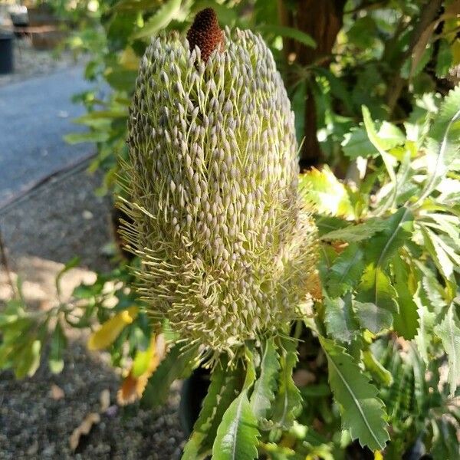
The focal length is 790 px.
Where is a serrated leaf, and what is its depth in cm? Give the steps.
Location: (356, 398)
Opposite edges: (323, 337), (379, 448)
Span in the image = √((379 − 323)² + (448 − 337)²) = 124 px
Real span ≈ 6.3 cm
Distance from the camera = focal length × real span / span in the image = 790 × 6.3 / 124 = 40.1 cm
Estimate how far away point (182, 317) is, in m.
0.408
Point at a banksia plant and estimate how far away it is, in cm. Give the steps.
Location: (216, 188)
Opposite edges: (200, 14), (232, 349)
Span in the image = √((232 − 200)² + (349 − 14)²) = 337 px
Real span ≈ 16.2 cm
Distance from the camera = focal length × real span / span in the image = 790 × 16.2 / 337 = 38.0 cm
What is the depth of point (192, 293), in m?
0.398
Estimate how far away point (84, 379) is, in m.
0.748
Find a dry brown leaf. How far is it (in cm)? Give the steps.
Location: (141, 381)
Opposite edges: (121, 405), (164, 337)
Span in the image = √((164 − 121)² + (405 − 337)²) = 80 px
Real span ≈ 5.7 cm
Distance from the camera = focal length × real span / span in the image = 790 × 5.7 / 80 = 56.3 cm
